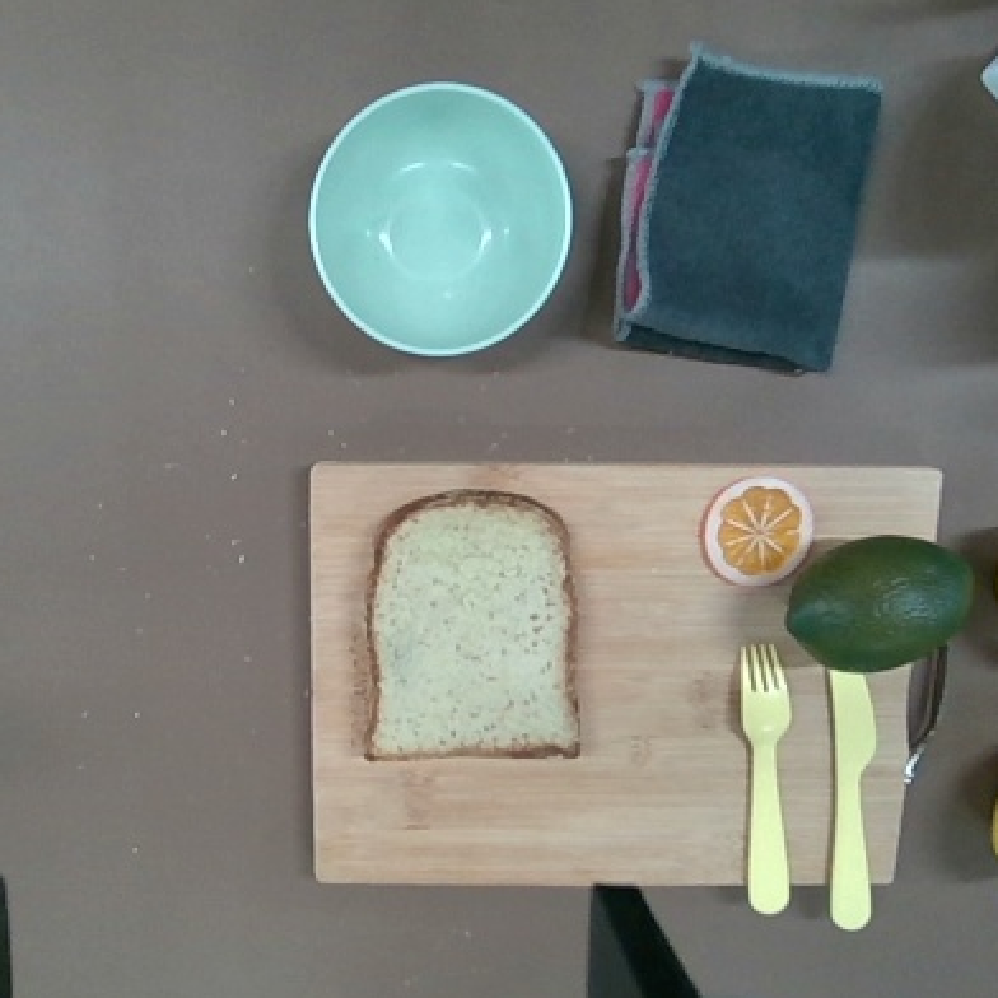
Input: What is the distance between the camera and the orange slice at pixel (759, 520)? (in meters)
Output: 0.511m from the camera.
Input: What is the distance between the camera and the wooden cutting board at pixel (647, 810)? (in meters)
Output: 0.548m from the camera.
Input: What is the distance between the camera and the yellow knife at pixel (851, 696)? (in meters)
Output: 0.531m from the camera.
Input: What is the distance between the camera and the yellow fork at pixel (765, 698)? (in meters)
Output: 0.523m from the camera.
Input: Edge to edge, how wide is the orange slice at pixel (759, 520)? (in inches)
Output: I'd say 2.2in.
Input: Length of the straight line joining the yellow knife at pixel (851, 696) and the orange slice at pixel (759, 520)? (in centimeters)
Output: Close to 11.3cm.
